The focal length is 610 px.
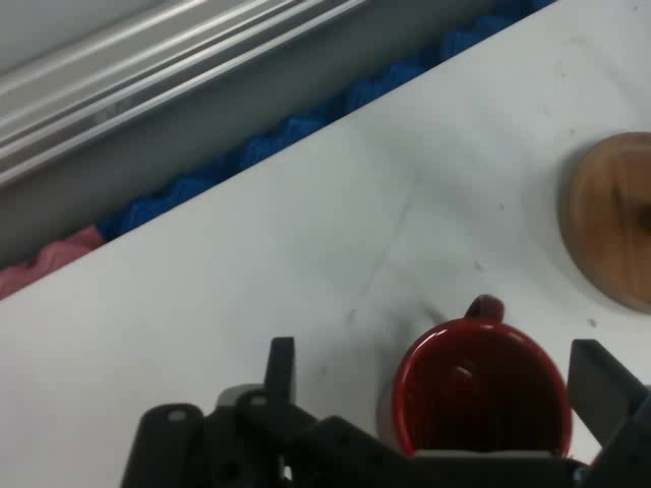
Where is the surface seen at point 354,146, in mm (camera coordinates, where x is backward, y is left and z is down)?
(-491, -23, -77)

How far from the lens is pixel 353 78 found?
768mm

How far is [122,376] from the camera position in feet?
1.351

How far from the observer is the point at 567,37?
55.1 centimetres

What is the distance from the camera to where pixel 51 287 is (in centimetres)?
42.8

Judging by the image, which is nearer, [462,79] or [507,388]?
[507,388]

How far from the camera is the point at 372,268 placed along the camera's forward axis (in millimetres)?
456

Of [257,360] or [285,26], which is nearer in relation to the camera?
[257,360]

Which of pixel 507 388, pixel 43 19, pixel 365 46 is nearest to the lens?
pixel 507 388

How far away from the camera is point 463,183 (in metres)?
0.489

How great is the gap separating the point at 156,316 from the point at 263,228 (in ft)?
0.327

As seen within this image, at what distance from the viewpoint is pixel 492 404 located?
41.2cm

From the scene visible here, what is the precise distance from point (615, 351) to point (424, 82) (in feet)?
0.849

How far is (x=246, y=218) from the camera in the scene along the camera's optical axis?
1.510 ft

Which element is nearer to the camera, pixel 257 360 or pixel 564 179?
pixel 257 360

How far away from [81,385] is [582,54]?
485 mm

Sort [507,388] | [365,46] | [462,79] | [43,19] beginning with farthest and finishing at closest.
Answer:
[365,46], [462,79], [43,19], [507,388]

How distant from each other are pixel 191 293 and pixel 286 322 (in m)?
0.070

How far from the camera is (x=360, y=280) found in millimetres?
452

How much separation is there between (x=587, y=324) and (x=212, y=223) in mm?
288

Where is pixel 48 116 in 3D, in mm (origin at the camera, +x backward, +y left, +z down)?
(-469, 210, -96)

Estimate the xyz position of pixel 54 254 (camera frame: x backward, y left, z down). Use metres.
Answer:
(-0.597, 0.261, 0.011)

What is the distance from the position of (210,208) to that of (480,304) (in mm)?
207
